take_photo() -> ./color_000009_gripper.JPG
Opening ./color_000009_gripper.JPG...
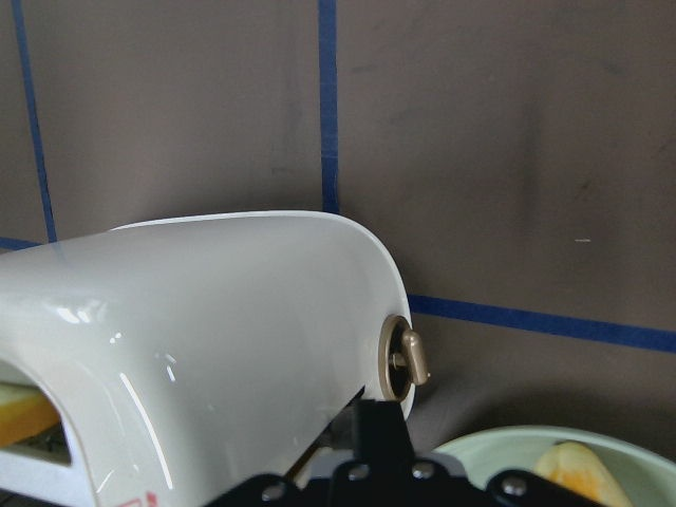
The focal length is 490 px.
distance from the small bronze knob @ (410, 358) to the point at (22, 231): 34.9 cm
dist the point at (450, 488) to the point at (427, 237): 15.5 cm
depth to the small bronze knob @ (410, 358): 21.7 cm
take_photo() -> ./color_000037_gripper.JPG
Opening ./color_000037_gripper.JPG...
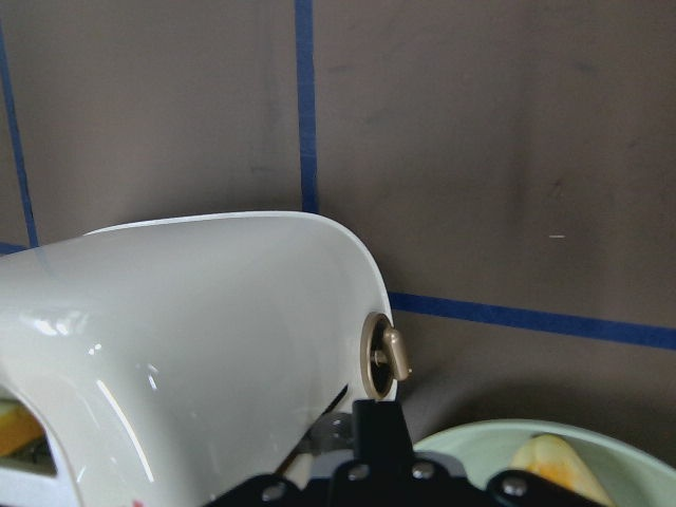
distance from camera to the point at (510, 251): 23.2 cm
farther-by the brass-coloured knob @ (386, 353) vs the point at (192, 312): 7.0 cm
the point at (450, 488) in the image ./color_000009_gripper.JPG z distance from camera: 10.7 cm
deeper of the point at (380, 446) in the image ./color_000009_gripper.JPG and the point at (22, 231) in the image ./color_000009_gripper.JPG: the point at (22, 231) in the image ./color_000009_gripper.JPG
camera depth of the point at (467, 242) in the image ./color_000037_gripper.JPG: 24.0 cm
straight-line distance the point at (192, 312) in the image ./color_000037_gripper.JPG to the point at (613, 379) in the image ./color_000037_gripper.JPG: 19.2 cm
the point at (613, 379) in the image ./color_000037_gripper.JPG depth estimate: 22.7 cm
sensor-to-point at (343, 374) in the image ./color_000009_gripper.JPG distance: 18.5 cm
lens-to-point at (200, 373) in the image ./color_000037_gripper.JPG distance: 14.1 cm
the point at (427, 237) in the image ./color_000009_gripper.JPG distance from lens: 24.9 cm
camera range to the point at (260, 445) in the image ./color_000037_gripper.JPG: 15.2 cm
